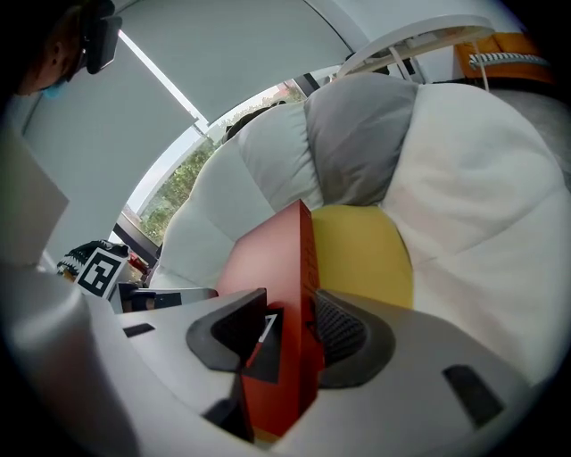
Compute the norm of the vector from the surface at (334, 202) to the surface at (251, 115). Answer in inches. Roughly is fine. 23
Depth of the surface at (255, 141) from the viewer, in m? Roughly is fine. 0.33
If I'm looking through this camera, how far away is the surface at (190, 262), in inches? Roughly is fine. 13
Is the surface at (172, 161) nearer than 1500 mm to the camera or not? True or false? True
